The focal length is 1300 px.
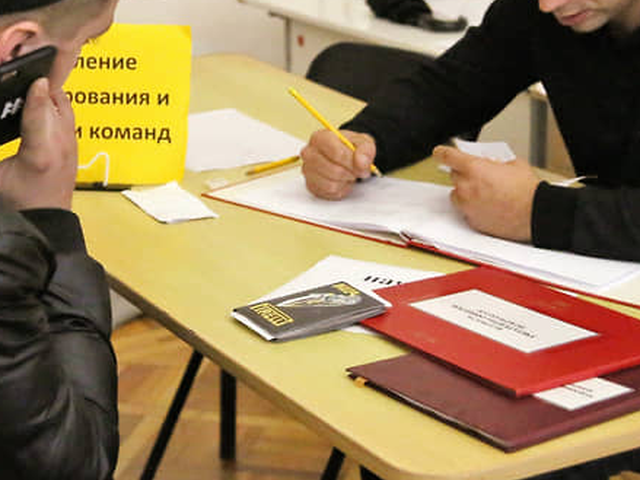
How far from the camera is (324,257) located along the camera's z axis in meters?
1.79

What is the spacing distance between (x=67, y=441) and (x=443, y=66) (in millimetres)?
1261

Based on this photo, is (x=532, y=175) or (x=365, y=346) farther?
(x=532, y=175)

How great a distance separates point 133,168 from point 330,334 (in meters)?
0.70

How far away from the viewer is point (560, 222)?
1.75m

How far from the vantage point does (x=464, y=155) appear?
73.3 inches

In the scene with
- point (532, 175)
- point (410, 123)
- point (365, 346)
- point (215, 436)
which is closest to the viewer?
point (365, 346)

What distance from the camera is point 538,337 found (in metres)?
1.47

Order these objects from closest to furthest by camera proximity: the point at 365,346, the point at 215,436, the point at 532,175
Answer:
1. the point at 365,346
2. the point at 532,175
3. the point at 215,436

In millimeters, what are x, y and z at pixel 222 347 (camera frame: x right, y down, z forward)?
(-112, 123, 1505)

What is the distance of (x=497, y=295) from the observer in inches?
63.6

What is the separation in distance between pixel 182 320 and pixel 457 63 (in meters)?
0.93

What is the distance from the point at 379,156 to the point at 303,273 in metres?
0.47

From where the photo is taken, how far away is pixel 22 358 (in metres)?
1.21

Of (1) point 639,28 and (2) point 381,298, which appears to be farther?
(1) point 639,28

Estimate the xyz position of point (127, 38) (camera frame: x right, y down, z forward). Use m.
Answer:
(-0.31, -0.33, 2.12)

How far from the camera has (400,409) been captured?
1.36 m

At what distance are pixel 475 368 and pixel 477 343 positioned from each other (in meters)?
0.07

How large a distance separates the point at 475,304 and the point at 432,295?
64 millimetres

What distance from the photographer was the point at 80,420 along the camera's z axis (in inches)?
50.7

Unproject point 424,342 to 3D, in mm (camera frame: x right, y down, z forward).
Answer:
(119, 115, 1476)

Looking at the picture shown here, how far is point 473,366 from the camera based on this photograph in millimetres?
1403
